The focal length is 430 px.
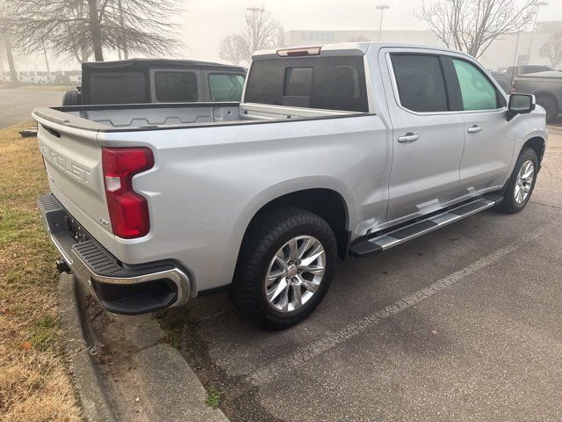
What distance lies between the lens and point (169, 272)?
2.23m

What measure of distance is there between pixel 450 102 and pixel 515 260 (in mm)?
1639

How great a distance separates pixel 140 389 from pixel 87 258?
2.70 feet

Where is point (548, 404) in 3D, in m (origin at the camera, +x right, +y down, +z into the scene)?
(1.47, 1.06, 2.35)

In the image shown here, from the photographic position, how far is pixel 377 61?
3.21 meters

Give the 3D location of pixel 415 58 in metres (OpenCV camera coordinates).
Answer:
(1.13, -1.28, 3.59)

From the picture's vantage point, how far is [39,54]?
16.6 m

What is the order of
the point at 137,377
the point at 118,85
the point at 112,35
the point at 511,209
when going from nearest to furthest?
the point at 137,377, the point at 511,209, the point at 118,85, the point at 112,35

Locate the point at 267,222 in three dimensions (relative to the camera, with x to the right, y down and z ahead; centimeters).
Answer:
(-9, 7, 270)

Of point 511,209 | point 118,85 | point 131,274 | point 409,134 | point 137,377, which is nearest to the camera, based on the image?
point 131,274

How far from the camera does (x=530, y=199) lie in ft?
19.9

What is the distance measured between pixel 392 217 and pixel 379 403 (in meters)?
1.57

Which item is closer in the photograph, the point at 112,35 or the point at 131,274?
the point at 131,274

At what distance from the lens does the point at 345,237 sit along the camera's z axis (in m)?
3.21

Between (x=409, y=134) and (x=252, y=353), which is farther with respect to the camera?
(x=409, y=134)

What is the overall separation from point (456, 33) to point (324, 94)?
49.8 ft

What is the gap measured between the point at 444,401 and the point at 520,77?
550 inches

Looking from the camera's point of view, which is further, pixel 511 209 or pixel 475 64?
pixel 511 209

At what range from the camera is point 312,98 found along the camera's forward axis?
3.61 metres

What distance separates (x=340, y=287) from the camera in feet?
11.9

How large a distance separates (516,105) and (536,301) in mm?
2081

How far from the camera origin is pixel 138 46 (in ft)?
49.0

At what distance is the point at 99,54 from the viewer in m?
13.9
